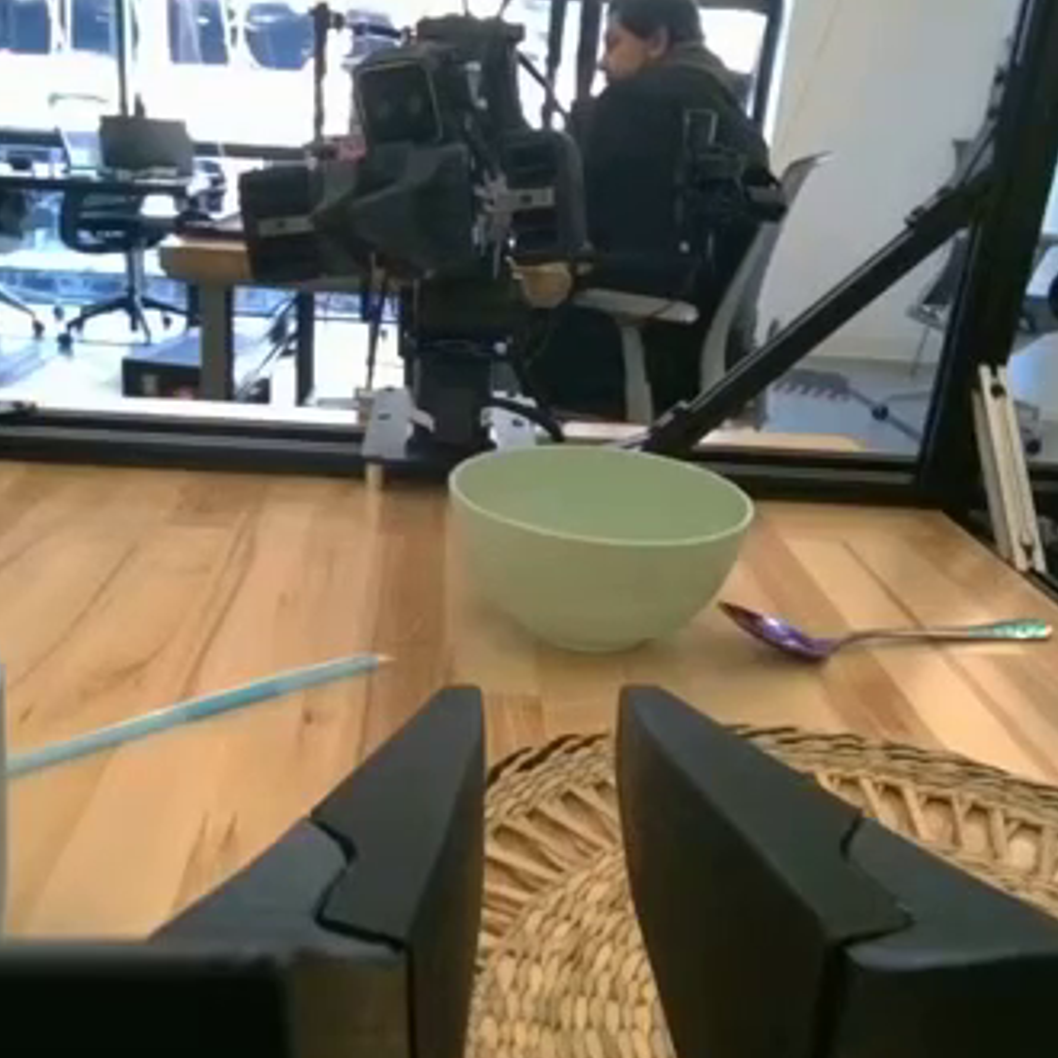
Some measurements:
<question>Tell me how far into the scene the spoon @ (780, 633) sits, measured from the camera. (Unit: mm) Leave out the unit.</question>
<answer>546</answer>
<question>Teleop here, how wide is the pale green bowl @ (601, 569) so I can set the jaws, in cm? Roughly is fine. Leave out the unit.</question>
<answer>14</answer>
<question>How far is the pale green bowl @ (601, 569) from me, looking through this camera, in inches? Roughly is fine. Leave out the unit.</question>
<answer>19</answer>
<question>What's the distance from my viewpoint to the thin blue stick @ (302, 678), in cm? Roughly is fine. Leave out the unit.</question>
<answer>49</answer>
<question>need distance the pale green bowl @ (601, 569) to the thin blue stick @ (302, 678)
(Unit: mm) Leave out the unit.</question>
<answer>148</answer>
